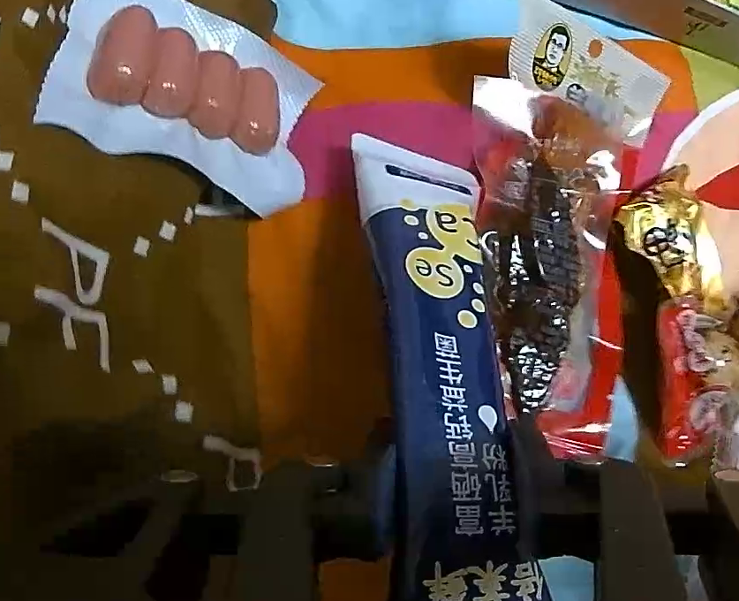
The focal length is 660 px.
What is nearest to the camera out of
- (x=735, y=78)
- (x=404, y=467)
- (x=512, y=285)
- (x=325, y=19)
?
(x=404, y=467)

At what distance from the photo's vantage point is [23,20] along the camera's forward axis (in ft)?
0.474

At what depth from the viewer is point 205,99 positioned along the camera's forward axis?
179 mm

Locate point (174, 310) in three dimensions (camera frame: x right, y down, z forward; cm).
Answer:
(-5.2, 0.3, 17.1)

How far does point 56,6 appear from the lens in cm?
15.5

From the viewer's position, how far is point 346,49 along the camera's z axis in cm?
24.7

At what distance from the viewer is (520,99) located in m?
0.213

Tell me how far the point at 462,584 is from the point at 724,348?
16.2cm

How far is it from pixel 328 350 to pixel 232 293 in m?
0.033

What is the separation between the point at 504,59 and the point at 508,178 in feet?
0.274

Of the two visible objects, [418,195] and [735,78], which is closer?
[418,195]

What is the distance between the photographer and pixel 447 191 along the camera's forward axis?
179 mm

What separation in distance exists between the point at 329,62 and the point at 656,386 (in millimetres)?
174

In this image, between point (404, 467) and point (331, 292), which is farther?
point (331, 292)

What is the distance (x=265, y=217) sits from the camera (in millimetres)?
204

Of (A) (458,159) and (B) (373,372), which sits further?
(A) (458,159)

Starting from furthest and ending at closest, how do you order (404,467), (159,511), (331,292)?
1. (331,292)
2. (404,467)
3. (159,511)

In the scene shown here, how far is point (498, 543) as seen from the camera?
124 millimetres

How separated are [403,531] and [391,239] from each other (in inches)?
2.84

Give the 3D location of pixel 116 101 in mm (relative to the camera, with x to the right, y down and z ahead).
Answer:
(-68, -51, 161)

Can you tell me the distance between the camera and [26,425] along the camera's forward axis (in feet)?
0.418

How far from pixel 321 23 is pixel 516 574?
213 millimetres

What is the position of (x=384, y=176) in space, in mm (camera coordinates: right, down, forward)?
(4, -33, 176)
